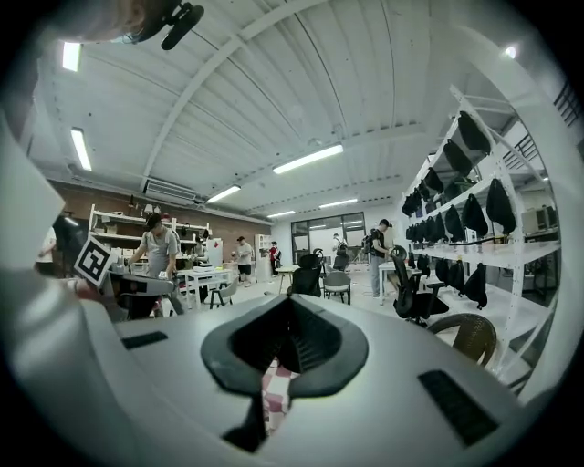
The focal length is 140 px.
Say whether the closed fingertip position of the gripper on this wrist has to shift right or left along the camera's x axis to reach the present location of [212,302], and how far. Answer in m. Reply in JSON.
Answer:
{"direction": "left", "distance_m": 1.106}

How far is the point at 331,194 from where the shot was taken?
4.053 m

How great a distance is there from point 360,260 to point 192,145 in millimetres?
6065

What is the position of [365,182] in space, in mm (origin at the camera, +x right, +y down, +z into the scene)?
(2141, -1292, 3538)

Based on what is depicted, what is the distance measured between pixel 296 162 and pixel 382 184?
9.100 feet

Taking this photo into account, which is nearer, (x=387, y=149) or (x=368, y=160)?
(x=387, y=149)

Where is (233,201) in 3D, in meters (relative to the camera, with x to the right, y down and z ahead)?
(-2.001, -0.938, 4.533)

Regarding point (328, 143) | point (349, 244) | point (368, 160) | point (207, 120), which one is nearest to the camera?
point (207, 120)

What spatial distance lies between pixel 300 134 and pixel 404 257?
218.4 centimetres

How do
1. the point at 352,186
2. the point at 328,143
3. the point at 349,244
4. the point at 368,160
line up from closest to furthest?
the point at 328,143
the point at 368,160
the point at 352,186
the point at 349,244

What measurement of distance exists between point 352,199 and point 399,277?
3024 millimetres

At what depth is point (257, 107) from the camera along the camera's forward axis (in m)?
1.389

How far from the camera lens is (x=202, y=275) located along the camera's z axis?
213.6cm

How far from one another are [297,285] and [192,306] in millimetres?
2527

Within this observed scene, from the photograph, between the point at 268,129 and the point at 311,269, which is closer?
the point at 311,269

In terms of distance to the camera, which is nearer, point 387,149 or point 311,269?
point 311,269

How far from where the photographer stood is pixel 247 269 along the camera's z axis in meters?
4.474

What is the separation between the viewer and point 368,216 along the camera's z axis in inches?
184.69

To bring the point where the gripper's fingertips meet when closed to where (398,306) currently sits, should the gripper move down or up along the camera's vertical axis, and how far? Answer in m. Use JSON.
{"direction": "down", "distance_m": 0.838}

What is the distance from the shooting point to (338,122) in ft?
5.421

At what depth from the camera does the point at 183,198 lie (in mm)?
3156

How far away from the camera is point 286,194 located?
4280 millimetres

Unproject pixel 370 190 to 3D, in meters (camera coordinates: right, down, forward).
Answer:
(2.338, -1.102, 3.588)

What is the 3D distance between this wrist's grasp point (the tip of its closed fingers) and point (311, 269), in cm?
149.6

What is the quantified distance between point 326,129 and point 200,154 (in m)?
2.246

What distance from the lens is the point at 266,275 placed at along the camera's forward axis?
5357 mm

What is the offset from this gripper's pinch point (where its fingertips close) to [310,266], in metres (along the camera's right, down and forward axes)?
(0.235, 0.387, 1.404)
